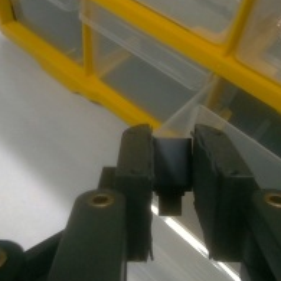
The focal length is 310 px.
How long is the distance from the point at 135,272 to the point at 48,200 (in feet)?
0.284

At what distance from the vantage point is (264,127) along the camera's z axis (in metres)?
0.202

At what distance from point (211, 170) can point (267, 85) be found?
0.118 m

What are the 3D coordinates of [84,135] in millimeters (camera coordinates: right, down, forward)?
(-51, -4, 287)

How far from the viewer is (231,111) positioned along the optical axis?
8.22 inches

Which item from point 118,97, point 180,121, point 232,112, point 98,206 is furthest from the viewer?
point 118,97

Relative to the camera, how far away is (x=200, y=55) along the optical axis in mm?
191

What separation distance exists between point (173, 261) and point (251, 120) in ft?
0.377

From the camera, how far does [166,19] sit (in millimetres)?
202

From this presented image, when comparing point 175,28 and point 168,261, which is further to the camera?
point 168,261

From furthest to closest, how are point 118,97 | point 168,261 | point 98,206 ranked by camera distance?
1. point 118,97
2. point 168,261
3. point 98,206

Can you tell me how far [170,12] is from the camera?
0.198m

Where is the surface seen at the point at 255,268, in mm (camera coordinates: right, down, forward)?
(25, 28, 69)

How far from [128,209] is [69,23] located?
24.4 centimetres

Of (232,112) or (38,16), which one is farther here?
(38,16)

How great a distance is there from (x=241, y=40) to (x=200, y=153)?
4.39 inches

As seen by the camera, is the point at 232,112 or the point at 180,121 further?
the point at 232,112

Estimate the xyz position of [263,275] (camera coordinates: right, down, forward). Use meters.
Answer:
(0.026, 0.028, 0.066)

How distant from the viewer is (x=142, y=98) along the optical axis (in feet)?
0.897

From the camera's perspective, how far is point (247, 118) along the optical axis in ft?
0.676

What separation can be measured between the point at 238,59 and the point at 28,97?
21.1cm

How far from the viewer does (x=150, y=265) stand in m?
0.226

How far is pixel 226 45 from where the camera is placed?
0.179m
